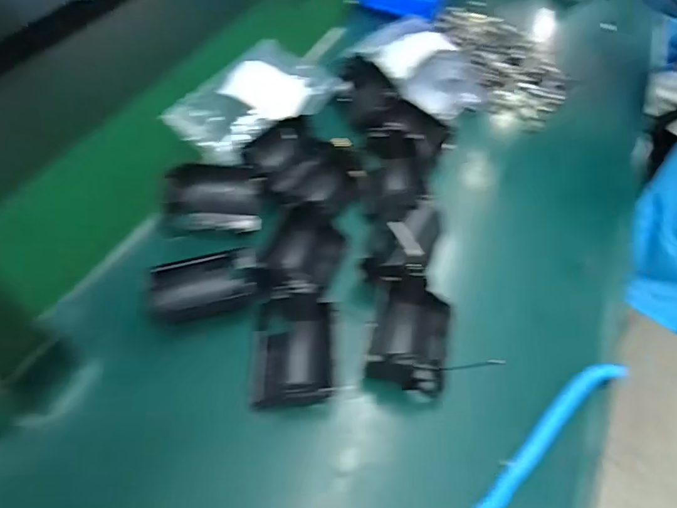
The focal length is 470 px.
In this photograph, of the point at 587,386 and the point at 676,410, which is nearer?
the point at 587,386

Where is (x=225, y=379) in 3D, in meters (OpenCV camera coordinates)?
(-0.084, 0.093, 0.349)

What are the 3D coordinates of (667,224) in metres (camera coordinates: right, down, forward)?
(0.458, -0.041, 0.656)

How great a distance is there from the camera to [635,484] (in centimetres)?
95.4

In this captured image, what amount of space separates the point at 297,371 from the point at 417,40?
0.364m

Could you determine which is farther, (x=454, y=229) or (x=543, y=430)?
(x=454, y=229)

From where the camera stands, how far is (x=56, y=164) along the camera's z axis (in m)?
0.472

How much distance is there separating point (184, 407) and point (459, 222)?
0.295 metres

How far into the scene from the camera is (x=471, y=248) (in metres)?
0.453

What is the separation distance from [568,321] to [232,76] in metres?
0.380

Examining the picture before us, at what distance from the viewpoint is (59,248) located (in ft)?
1.517

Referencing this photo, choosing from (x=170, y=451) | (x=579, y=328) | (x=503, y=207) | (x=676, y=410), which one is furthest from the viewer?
(x=676, y=410)

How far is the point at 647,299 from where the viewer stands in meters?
0.685

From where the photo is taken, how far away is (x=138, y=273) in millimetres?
335

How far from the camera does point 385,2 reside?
591 mm

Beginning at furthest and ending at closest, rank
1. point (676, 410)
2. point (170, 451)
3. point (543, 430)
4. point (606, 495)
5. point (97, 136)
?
point (676, 410) > point (606, 495) > point (97, 136) > point (170, 451) > point (543, 430)

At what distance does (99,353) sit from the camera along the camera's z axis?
0.299 metres

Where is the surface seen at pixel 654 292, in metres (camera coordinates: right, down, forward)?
(0.458, 0.056, 0.686)

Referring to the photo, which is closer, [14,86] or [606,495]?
[14,86]

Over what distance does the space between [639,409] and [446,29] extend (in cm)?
92.6

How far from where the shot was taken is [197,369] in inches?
13.39

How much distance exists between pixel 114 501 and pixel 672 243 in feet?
2.407

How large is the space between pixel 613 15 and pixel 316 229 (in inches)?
21.95
